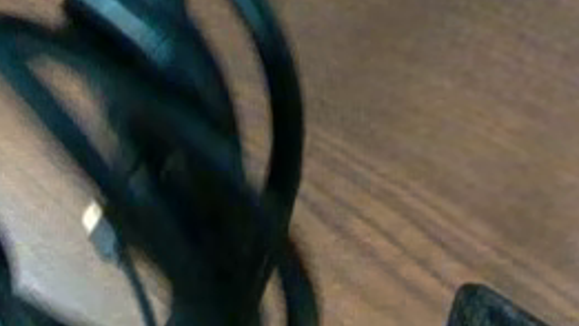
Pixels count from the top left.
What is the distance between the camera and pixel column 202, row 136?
About 113 millimetres.
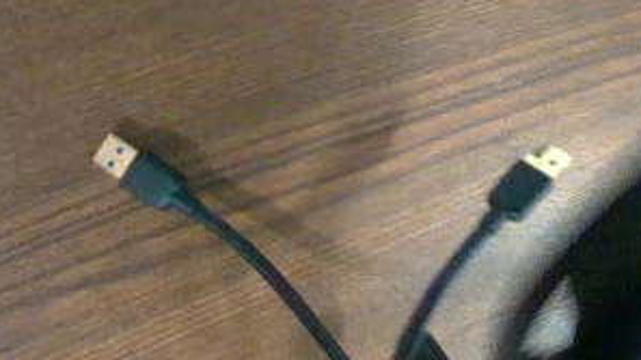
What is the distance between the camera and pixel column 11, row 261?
About 260 millimetres.
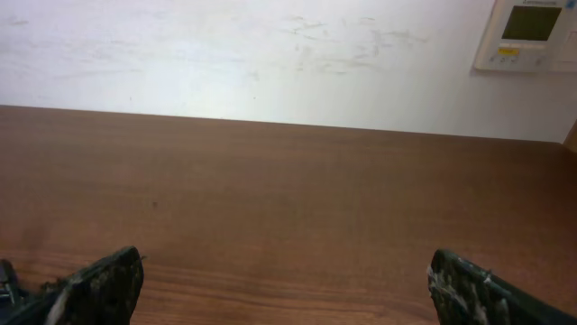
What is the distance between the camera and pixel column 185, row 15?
About 533 millimetres.
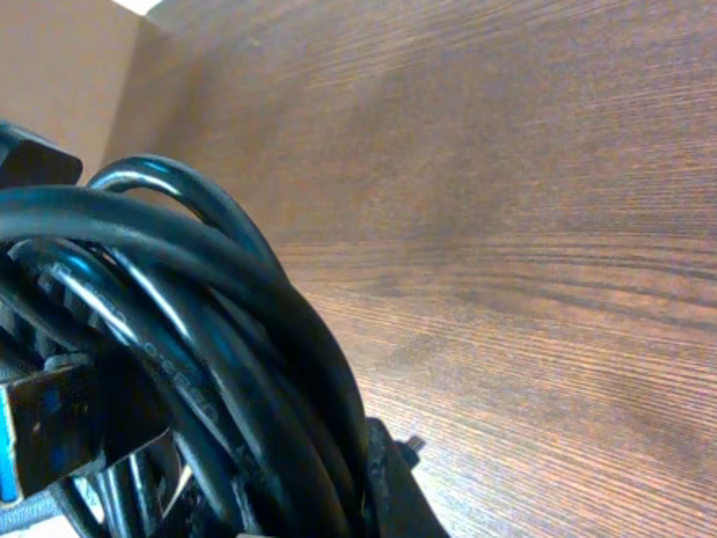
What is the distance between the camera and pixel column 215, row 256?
About 78 millimetres.
